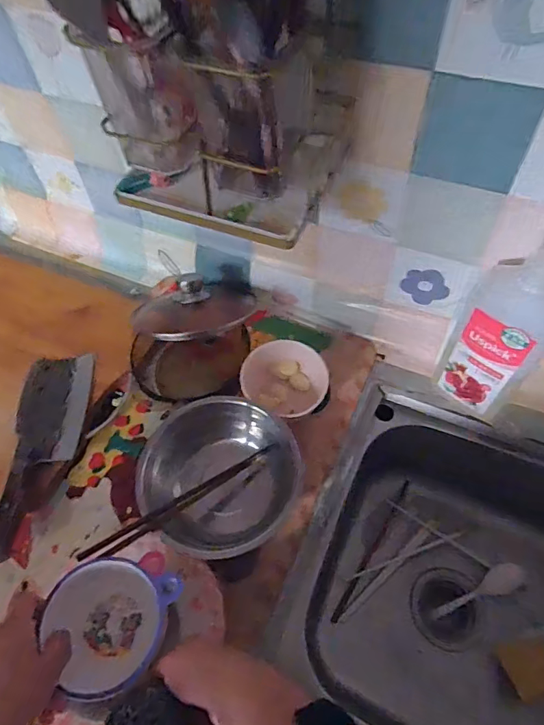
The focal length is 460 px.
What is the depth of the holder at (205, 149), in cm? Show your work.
Opposite edges: (101, 128), (350, 128)
Real span across the view ~ 23.2 cm
Apparent span = 350 - 101 = 249 px
Distance from the camera = focal length * real span / apparent span = 460 * 23.2 / 249 = 42.9 cm
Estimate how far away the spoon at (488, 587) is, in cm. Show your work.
Opposite edges: (431, 612), (525, 579)
Real span across the view ~ 15.1 cm
Apparent span = sqrt((525 - 431)**2 + (612 - 579)**2) = 100 px
Distance from the camera = focal length * real span / apparent span = 460 * 15.1 / 100 = 69.5 cm
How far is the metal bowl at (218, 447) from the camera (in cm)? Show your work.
Opposite edges: (135, 478), (301, 478)
Real span across the view ~ 20.0 cm
Apparent span = 301 - 135 = 166 px
Distance from the camera = focal length * real span / apparent span = 460 * 20.0 / 166 = 55.4 cm
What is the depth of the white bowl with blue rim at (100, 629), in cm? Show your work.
Opposite edges: (126, 558), (72, 701)
Real span across the view ~ 14.4 cm
Apparent span = sqrt((126 - 72)**2 + (701 - 558)**2) = 153 px
Distance from the camera = focal length * real span / apparent span = 460 * 14.4 / 153 = 43.3 cm
